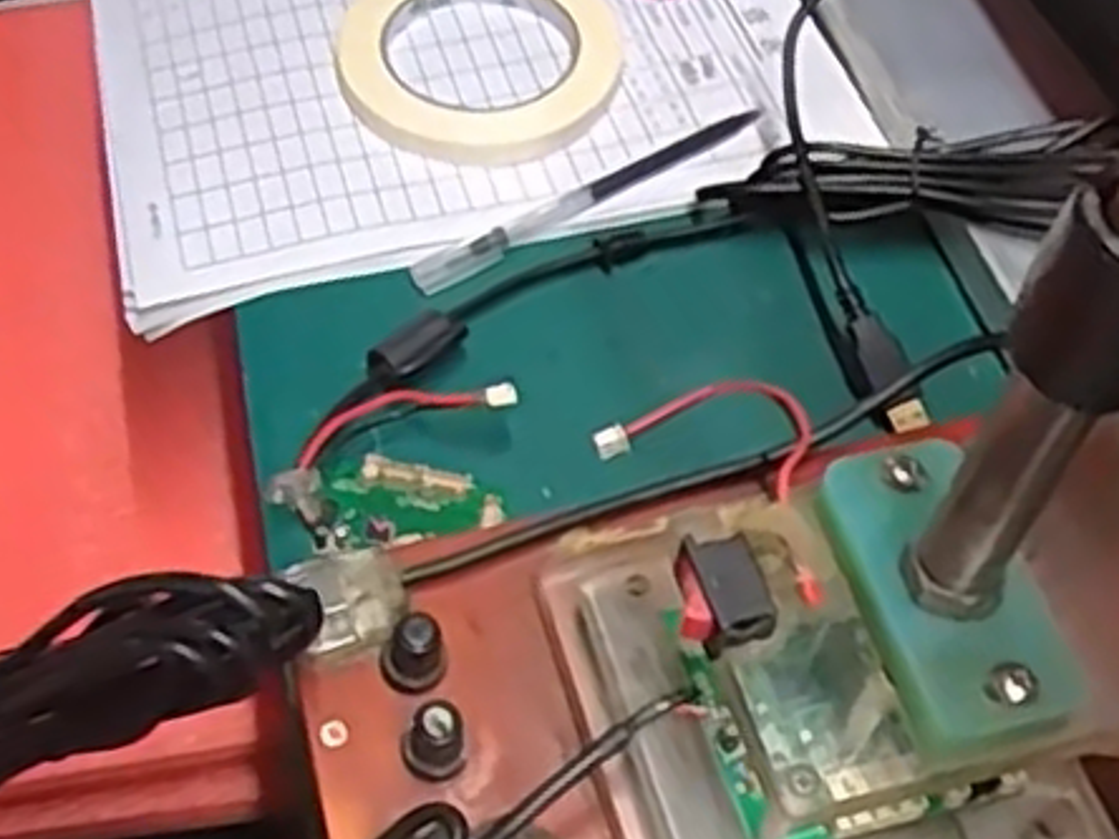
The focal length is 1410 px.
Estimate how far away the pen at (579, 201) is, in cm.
54.1
